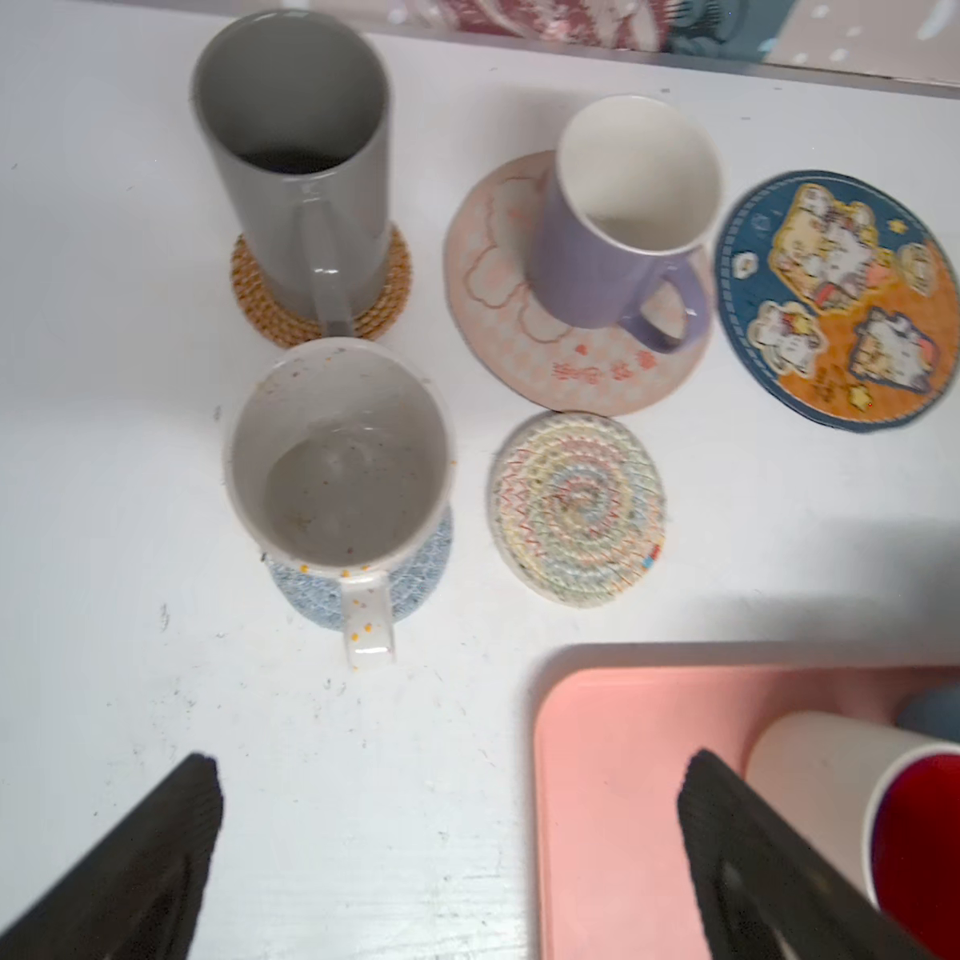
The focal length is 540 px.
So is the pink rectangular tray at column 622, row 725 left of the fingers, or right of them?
right
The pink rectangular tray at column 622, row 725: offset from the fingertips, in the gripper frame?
right 95 mm, down 158 mm, forward 139 mm
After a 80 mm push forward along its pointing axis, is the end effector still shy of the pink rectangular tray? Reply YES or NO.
YES
